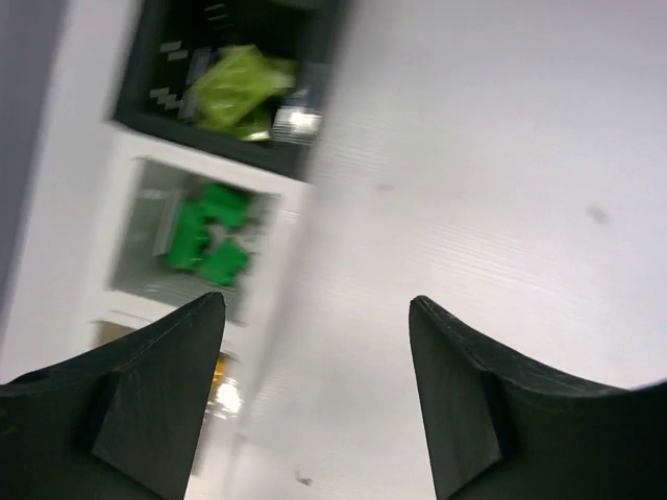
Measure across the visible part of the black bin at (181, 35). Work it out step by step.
Real size ≈ 10.1 cm
Edge pixels: (135, 38), (325, 90)
Size in pixels = √((325 − 135)² + (90 − 38)²) = 197 px
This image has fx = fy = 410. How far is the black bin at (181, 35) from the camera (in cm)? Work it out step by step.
Distance = focal length × real size / size in pixels = 410 × 10.1 / 197 = 21.0 cm
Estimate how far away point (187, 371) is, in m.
0.11
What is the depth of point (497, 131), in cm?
34.6
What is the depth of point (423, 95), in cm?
34.1
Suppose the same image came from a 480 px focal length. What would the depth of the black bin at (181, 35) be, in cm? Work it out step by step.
Distance = focal length × real size / size in pixels = 480 × 10.1 / 197 = 24.6 cm
